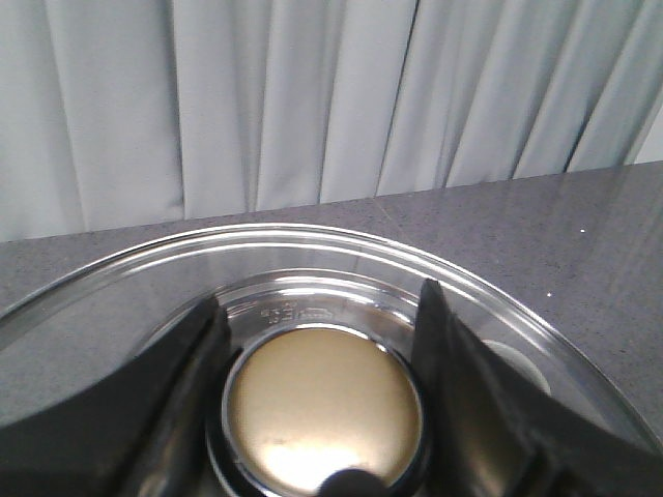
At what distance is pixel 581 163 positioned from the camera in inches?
36.07

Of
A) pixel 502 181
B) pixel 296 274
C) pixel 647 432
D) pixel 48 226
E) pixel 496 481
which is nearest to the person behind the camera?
pixel 496 481

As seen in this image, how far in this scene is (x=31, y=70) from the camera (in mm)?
505

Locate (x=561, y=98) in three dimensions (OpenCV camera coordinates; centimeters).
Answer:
(35.9, -19.8, 80.0)

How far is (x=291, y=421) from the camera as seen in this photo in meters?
0.092

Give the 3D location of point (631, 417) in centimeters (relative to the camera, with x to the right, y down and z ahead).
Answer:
(9.0, 5.8, 15.5)

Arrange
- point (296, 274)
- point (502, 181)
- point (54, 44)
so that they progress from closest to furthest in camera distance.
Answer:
1. point (296, 274)
2. point (54, 44)
3. point (502, 181)

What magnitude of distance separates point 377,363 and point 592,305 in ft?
1.902

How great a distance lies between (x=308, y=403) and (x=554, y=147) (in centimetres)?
87.4

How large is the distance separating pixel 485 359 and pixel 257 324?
0.330ft

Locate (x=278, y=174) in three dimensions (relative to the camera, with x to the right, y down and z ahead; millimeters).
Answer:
(-74, -69, 689)

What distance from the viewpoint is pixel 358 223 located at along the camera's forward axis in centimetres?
70.8

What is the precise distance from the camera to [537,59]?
74.4cm

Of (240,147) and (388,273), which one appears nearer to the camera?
(388,273)

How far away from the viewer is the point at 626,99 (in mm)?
859

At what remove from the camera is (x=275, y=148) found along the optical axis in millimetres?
662

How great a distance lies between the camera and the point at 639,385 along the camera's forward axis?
0.498 meters

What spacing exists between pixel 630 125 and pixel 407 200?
457 millimetres

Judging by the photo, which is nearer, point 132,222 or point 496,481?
point 496,481

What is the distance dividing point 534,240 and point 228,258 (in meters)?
0.605

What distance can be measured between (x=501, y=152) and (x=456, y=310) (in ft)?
2.283

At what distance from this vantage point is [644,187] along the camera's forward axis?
892 millimetres

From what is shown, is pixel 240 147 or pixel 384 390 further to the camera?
pixel 240 147
